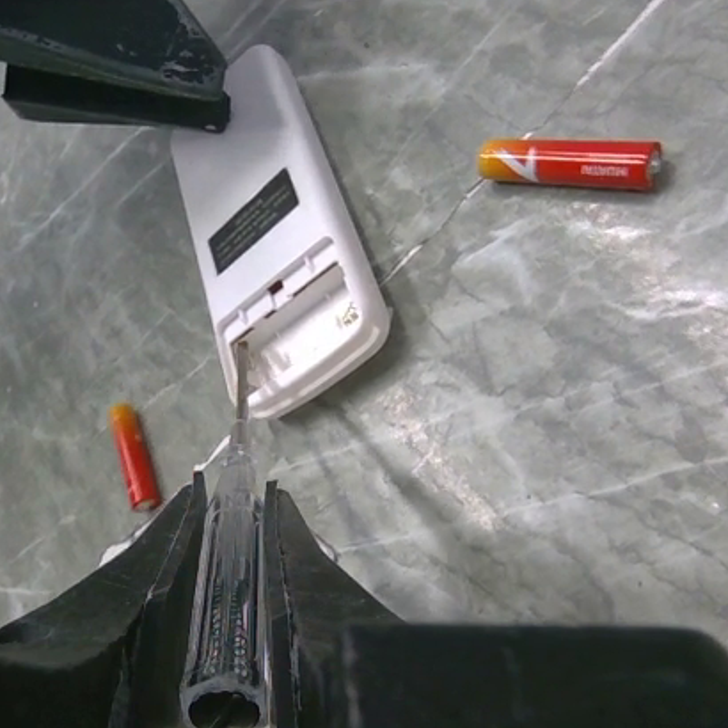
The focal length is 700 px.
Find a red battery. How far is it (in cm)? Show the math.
Location: (609, 164)
Edges: (478, 159), (659, 167)
Apparent size = sqrt((659 - 478)^2 + (167 - 159)^2) = 181 px
Physical size ≈ 4.3 cm
Depth = focal length * physical size / apparent size = 700 * 4.3 / 181 = 16.6 cm
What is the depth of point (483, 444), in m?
0.175
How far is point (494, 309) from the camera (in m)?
0.181
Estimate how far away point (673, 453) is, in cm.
14.6
